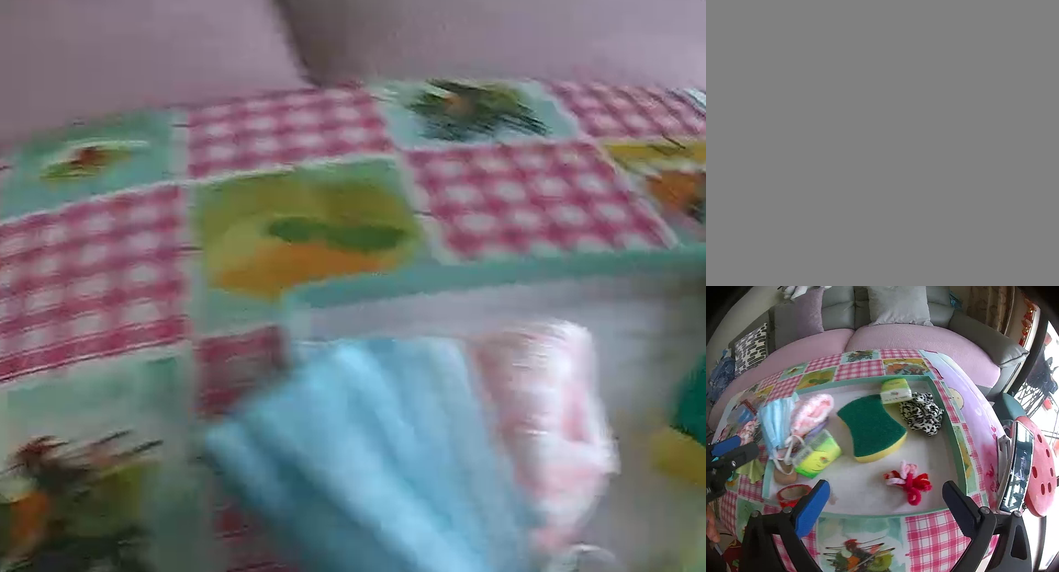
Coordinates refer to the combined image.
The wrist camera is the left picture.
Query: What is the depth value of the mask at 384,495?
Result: 15.4 cm
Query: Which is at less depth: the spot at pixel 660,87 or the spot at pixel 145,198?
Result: the spot at pixel 145,198
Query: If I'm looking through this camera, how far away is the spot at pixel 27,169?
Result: 39.6 cm
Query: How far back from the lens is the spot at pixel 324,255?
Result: 32.3 cm
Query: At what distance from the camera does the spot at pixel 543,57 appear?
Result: 52.4 cm
